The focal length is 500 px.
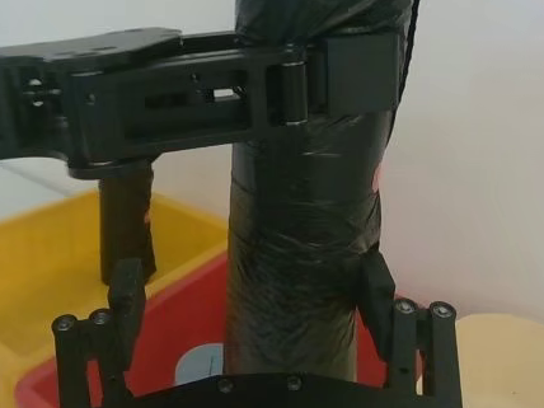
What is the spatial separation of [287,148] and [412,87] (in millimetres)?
288

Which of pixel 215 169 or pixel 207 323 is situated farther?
pixel 215 169

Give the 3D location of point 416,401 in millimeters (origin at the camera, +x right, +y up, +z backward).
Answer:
(32, -43, -115)

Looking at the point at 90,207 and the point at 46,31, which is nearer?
the point at 90,207

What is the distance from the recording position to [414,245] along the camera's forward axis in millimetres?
432

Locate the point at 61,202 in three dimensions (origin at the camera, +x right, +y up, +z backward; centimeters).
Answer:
(-19.6, 0.1, -45.1)

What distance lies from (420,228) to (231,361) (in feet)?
0.928

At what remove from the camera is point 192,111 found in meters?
0.110

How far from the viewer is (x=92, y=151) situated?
10.4 centimetres

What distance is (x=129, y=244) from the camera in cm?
44.9

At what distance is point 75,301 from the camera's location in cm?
44.2

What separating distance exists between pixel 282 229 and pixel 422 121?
284 mm

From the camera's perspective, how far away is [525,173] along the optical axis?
1.208 ft

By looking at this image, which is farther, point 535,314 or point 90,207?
point 90,207

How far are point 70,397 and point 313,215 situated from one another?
0.079 meters

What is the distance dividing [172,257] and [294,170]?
0.392 metres

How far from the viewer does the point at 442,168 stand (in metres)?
0.398

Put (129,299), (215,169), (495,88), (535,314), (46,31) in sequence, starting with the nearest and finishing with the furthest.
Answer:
(129,299)
(495,88)
(535,314)
(215,169)
(46,31)

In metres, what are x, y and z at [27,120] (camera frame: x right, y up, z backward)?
(-0.062, 0.021, -0.120)

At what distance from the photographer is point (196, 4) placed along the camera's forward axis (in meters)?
0.466

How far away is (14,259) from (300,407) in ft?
1.306

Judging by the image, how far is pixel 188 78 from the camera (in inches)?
4.20

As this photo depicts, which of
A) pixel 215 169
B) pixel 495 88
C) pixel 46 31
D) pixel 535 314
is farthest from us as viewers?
pixel 46 31
